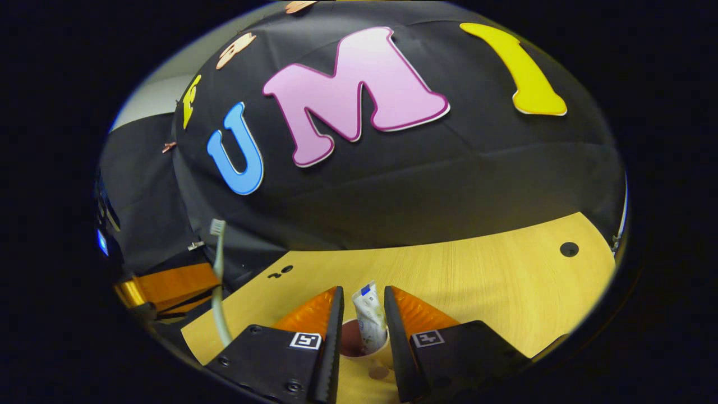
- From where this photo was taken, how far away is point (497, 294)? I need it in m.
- 0.186 m
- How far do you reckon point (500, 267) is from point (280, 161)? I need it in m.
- 0.563 m
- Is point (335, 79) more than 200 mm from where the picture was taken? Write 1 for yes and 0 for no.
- 1
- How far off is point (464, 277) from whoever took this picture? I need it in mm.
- 260 mm
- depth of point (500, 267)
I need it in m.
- 0.233 m
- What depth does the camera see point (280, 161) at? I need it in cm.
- 42.7 cm
